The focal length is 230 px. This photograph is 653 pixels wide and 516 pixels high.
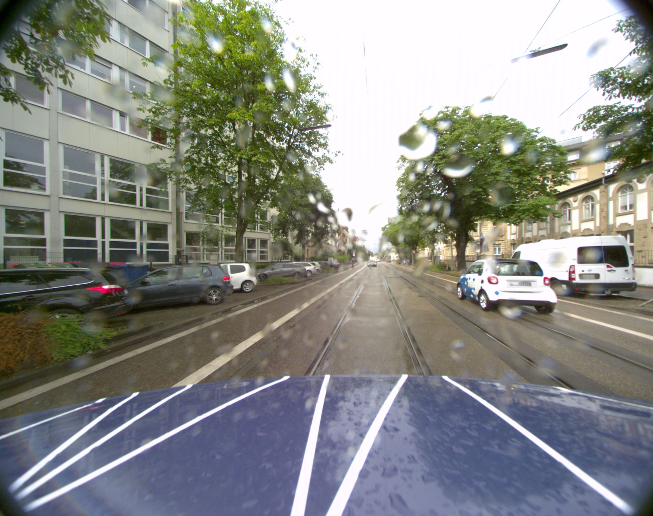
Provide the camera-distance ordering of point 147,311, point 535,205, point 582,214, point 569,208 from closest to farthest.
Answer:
point 147,311 < point 535,205 < point 582,214 < point 569,208

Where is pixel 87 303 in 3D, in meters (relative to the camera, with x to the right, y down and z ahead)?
(-5.11, 0.90, 4.87)

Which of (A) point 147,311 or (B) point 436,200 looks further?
(B) point 436,200

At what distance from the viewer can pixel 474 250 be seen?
44.4m

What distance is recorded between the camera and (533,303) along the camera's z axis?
524 cm

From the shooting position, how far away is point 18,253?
37.2ft

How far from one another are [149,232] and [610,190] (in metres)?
37.8

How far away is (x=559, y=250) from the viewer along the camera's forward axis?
9.74 m

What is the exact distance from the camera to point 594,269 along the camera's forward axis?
8790 mm

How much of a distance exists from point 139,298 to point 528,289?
10.5m

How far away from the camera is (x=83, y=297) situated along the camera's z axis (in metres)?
4.84

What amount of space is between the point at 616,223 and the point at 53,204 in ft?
124

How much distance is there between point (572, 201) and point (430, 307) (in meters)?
25.8

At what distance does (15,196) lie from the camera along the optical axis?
11184mm

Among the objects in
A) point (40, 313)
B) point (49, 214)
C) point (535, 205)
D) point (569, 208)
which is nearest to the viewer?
point (40, 313)

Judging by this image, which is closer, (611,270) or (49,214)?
(611,270)

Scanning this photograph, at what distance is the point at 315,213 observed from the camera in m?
24.5

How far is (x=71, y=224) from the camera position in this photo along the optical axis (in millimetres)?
15626

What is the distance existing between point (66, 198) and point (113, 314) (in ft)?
42.4

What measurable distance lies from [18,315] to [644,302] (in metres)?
17.7

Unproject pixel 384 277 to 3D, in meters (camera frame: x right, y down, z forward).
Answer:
(5.02, 1.48, 20.14)

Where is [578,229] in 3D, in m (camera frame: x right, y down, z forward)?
(23.51, -2.93, 21.47)

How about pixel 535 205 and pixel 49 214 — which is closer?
pixel 49 214
